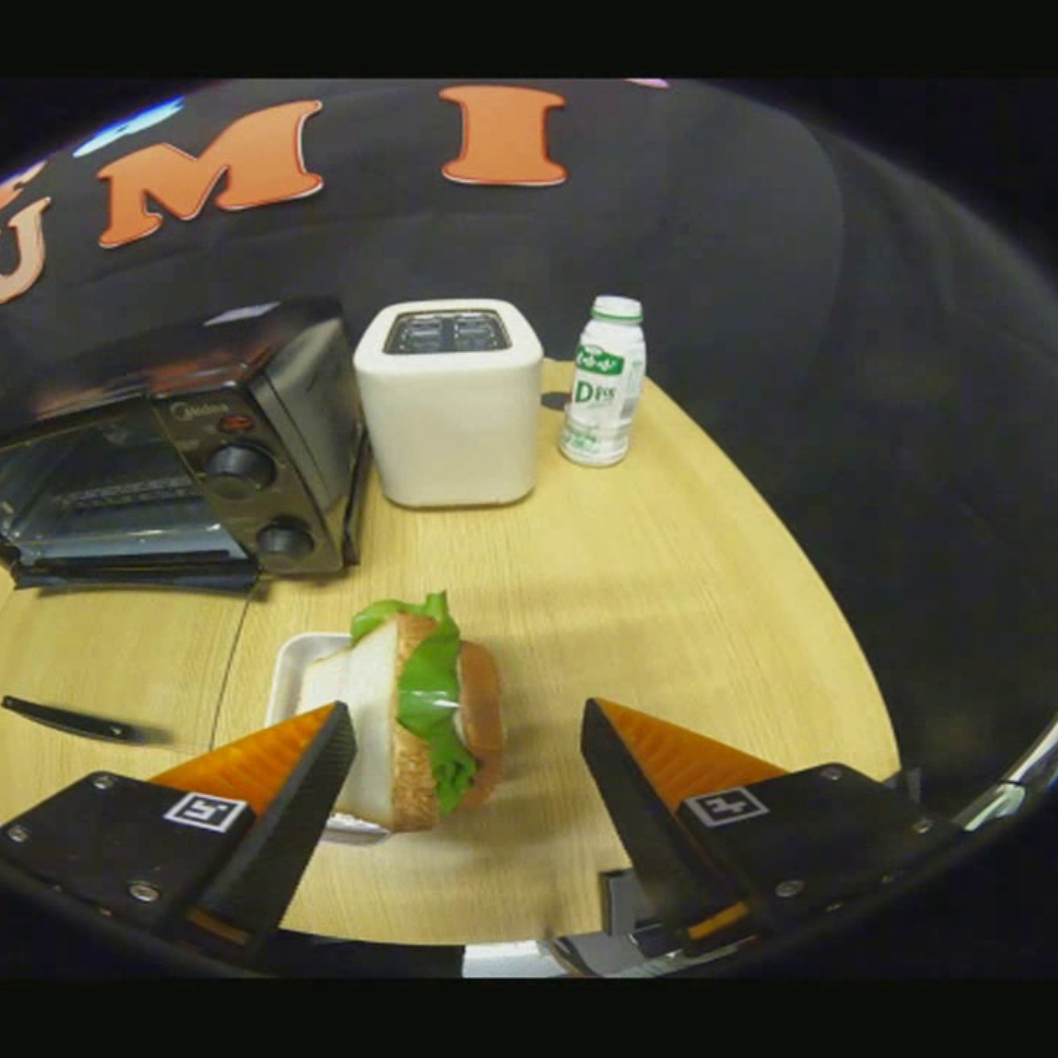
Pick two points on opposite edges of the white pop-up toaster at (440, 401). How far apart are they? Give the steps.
Actual size ≈ 11.6 cm
Edges: (361, 404), (539, 399)
Size in the image = sqrt((539 - 361)^2 + (404 - 399)^2) = 178 px
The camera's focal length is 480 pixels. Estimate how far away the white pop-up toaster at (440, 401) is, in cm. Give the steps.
Distance = focal length * actual size / size in the image = 480 * 11.6 / 178 = 31.3 cm
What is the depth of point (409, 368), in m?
0.277
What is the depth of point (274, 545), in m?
0.270
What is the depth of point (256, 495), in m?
0.239
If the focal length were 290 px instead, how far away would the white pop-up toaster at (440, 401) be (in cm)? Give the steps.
Distance = focal length * actual size / size in the image = 290 * 11.6 / 178 = 18.9 cm
